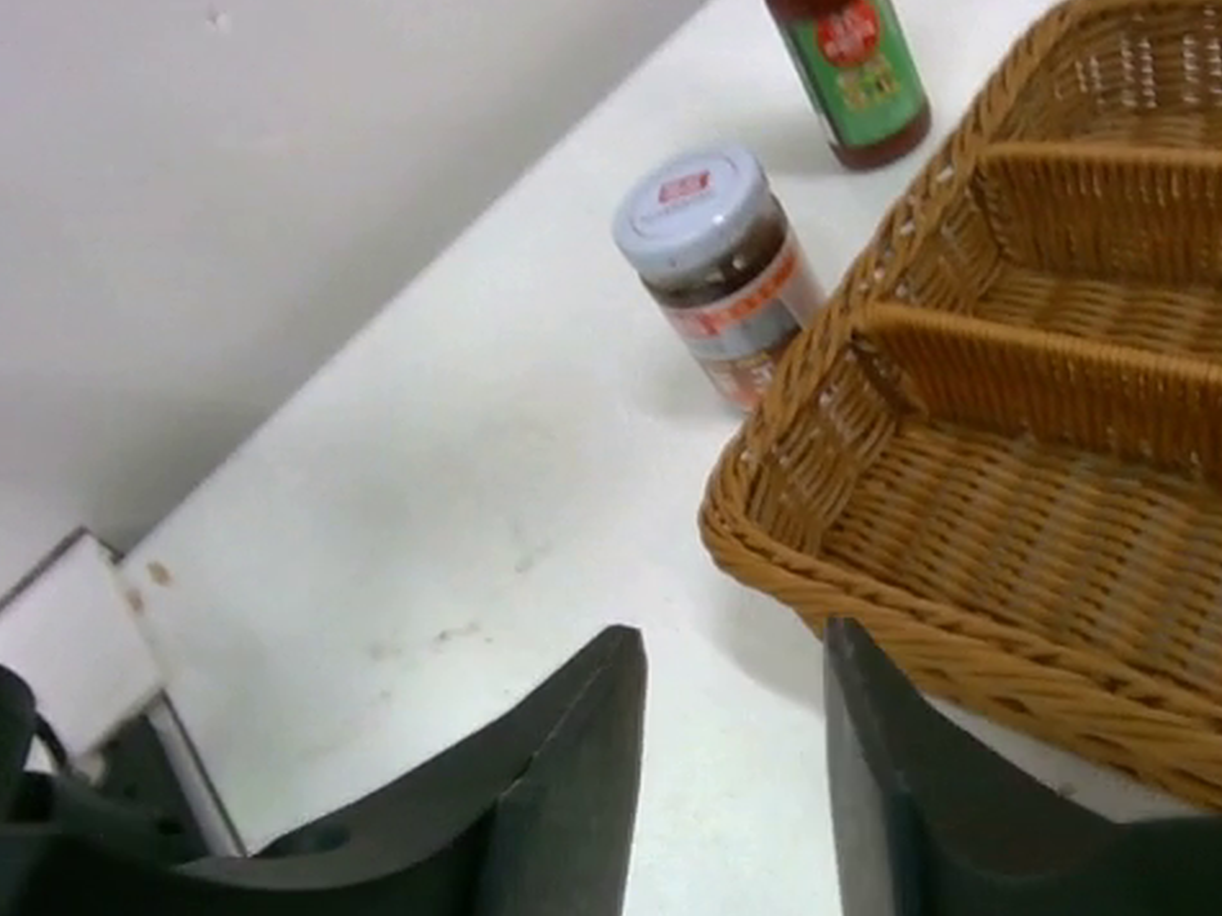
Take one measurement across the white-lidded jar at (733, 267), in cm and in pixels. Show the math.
Actual size: about 5.6 cm
Edges: (667, 314), (787, 230)
Apparent size = sqrt((787 - 667)^2 + (314 - 230)^2) = 146 px
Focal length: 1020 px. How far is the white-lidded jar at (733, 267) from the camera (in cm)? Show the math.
Distance = focal length * actual size / apparent size = 1020 * 5.6 / 146 = 39.1 cm
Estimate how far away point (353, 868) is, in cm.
6.2
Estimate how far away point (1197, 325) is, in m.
0.354
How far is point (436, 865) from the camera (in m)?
0.063
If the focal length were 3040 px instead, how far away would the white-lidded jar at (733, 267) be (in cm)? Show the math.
Distance = focal length * actual size / apparent size = 3040 * 5.6 / 146 = 116.6 cm
